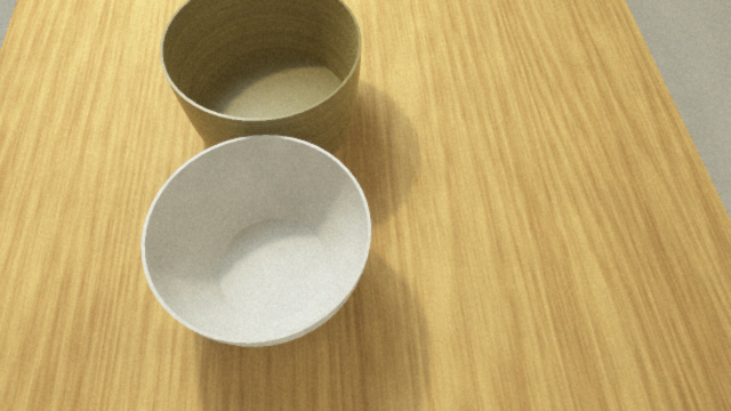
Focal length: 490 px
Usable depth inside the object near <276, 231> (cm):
8.4 centimetres
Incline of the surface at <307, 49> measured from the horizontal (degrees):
83 deg
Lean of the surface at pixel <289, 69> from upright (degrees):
90 deg
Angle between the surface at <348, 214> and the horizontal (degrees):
70 deg
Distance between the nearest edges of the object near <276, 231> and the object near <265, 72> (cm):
0.4 centimetres
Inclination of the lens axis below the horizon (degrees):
63 deg
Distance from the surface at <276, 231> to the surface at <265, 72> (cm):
19.5 centimetres
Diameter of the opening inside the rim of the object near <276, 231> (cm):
16.5 centimetres
